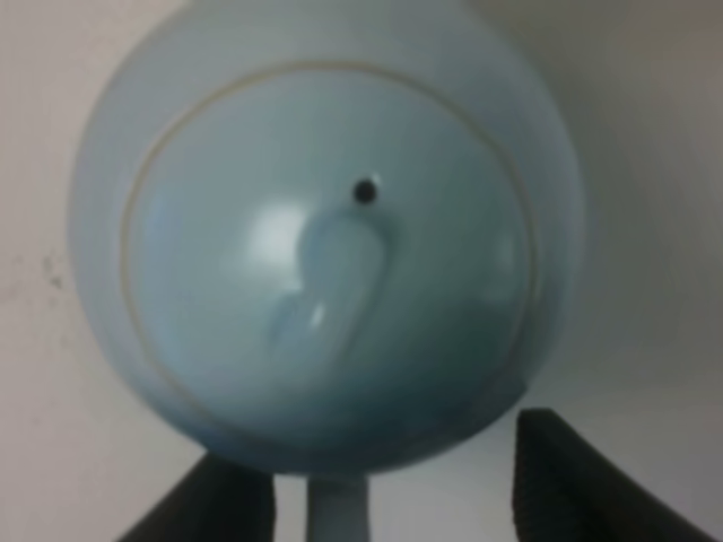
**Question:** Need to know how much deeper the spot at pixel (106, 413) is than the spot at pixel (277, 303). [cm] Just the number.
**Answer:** 8.8

